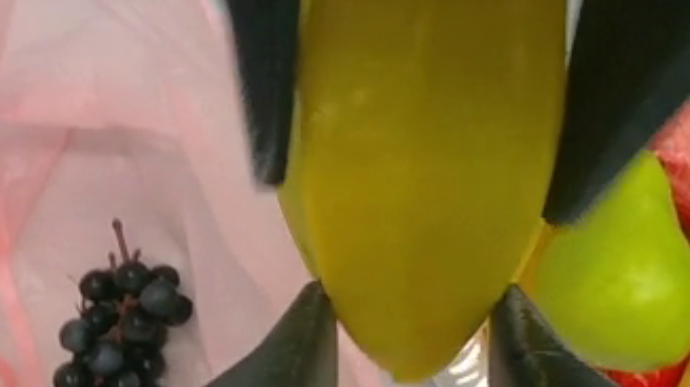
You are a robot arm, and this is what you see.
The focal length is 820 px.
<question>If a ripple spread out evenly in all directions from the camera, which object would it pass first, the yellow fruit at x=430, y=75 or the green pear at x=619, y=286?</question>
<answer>The yellow fruit.</answer>
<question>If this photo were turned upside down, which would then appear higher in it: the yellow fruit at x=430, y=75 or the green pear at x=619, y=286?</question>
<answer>The green pear.</answer>
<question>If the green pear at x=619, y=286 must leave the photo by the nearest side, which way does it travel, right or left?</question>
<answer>Right.</answer>
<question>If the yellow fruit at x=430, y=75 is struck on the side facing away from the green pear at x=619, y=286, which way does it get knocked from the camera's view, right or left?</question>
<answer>Right.</answer>
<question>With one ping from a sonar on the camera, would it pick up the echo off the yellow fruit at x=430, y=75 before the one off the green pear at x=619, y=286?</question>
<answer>Yes.</answer>
